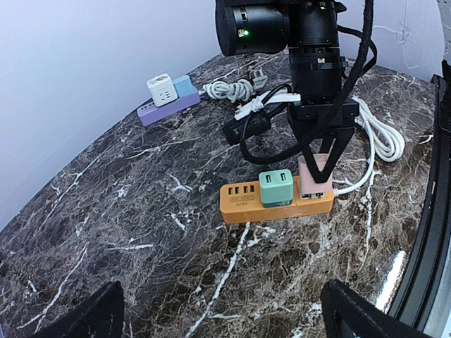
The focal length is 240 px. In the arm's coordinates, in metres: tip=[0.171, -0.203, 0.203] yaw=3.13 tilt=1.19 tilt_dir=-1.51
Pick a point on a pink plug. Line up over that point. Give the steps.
Pink plug: pixel (308, 184)
Spot straight below the gripper: (256, 333)
Gap right in the picture ≈ 0.083 m
Gap up in the picture ≈ 0.159 m
Picture right, in the arm's axes = (cos(yaw), sin(yaw)) = (cos(3.13), sin(3.13)) = (-1.000, 0.012)
Picture up, in the arm's axes = (-sin(yaw), cos(yaw)) = (-0.012, -1.000)
Move = gap right · picture right + gap up · picture up = 0.083 · (-1.000, 0.012) + 0.159 · (-0.012, -1.000) = (-0.085, -0.158) m
Goal = tip + move = (0.171, -0.203) + (-0.085, -0.158) = (0.086, -0.361) m
Distance to move = √((-0.085)² + (-0.158)²) = 0.179 m
Already lined up (within 0.02 m)? 0.179 ≥ 0.02, so no
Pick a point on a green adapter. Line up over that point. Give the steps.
Green adapter: pixel (275, 187)
Spot straight below the gripper: (256, 333)
Gap right in the picture ≈ 0.040 m
Gap up in the picture ≈ 0.152 m
Picture right, in the arm's axes = (cos(yaw), sin(yaw)) = (cos(3.13), sin(3.13)) = (-1.000, 0.012)
Picture up, in the arm's axes = (-sin(yaw), cos(yaw)) = (-0.012, -1.000)
Move = gap right · picture right + gap up · picture up = 0.040 · (-1.000, 0.012) + 0.152 · (-0.012, -1.000) = (-0.042, -0.152) m
Goal = tip + move = (0.171, -0.203) + (-0.042, -0.152) = (0.129, -0.355) m
Distance to move = √((-0.042)² + (-0.152)²) = 0.158 m
Already lined up (within 0.02 m)? 0.158 ≥ 0.02, so no
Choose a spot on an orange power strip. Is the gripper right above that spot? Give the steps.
Orange power strip: pixel (244, 201)
Spot straight below the gripper: (256, 333)
Gap right in the picture ≈ -0.001 m
Gap up in the picture ≈ 0.170 m
Picture right, in the arm's axes = (cos(yaw), sin(yaw)) = (cos(3.13), sin(3.13)) = (-1.000, 0.012)
Picture up, in the arm's axes = (-sin(yaw), cos(yaw)) = (-0.012, -1.000)
Move = gap right · picture right + gap up · picture up = -0.001 · (-1.000, 0.012) + 0.170 · (-0.012, -1.000) = (-0.001, -0.170) m
Goal = tip + move = (0.171, -0.203) + (-0.001, -0.170) = (0.170, -0.373) m
Distance to move = √((-0.001)² + (-0.170)²) = 0.170 m
Lined up (within 0.02 m)? 0.170 ≥ 0.02, so no
